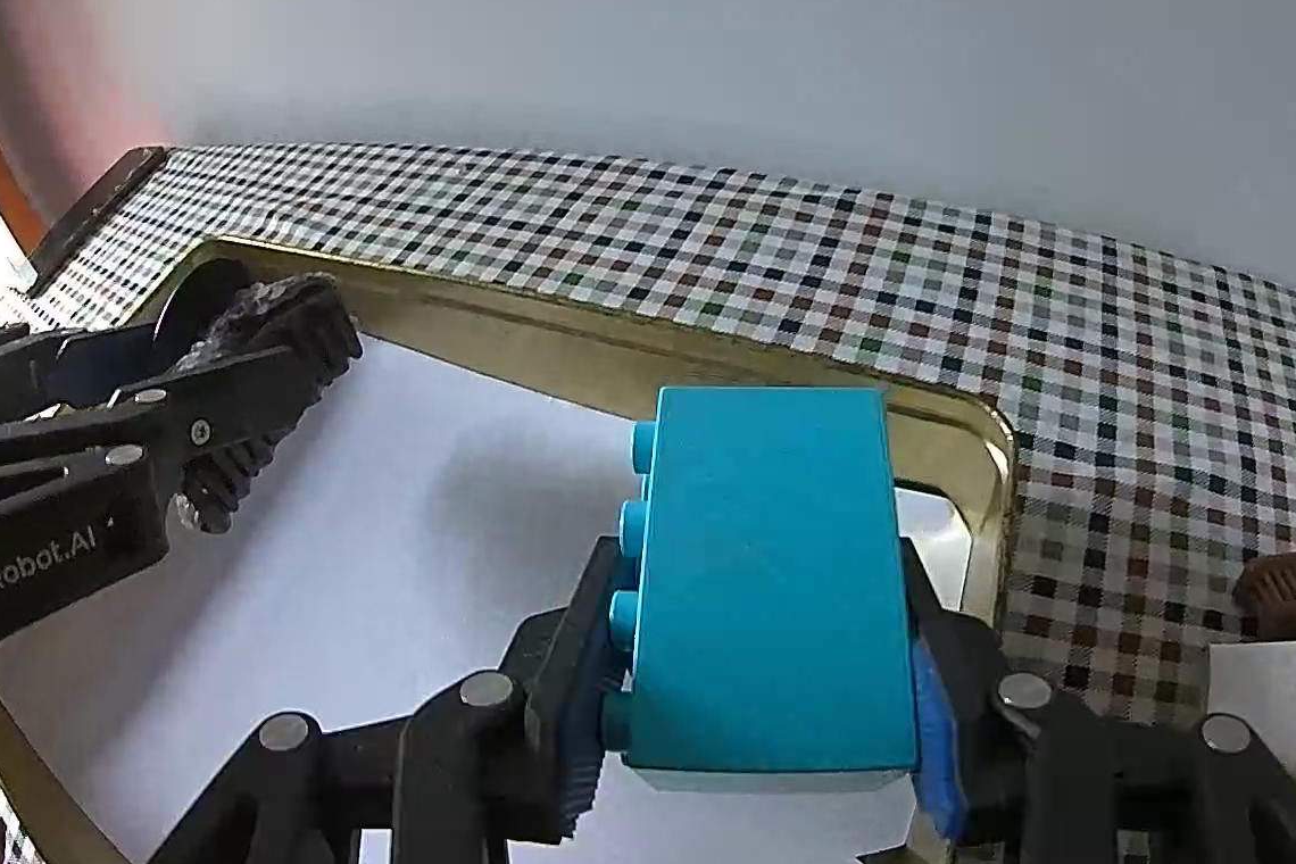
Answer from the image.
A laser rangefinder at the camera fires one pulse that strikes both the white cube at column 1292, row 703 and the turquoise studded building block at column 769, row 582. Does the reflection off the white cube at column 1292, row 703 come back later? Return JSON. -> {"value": "yes"}
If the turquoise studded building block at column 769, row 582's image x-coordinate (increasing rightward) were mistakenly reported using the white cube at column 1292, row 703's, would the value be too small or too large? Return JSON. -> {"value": "too large"}
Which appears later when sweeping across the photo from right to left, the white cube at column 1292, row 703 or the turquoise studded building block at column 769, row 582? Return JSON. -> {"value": "the turquoise studded building block"}
